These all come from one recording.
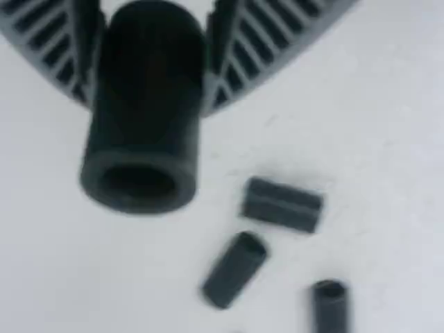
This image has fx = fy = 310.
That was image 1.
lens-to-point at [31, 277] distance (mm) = 244
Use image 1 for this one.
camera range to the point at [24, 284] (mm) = 241
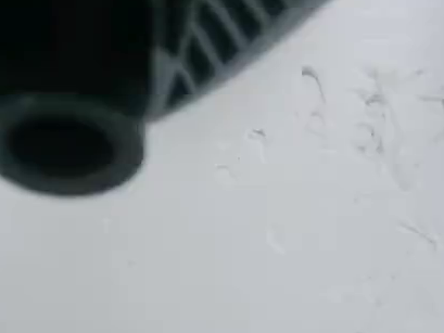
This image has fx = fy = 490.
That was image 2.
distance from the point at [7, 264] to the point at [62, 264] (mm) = 30
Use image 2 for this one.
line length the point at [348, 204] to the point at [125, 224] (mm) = 126
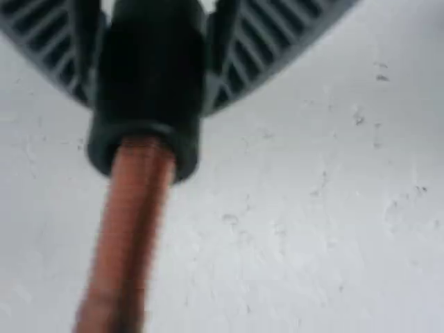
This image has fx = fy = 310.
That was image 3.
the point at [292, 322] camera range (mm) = 202
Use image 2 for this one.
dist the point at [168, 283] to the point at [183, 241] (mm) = 25
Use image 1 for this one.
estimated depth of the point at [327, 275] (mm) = 244
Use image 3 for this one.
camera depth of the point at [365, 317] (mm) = 201
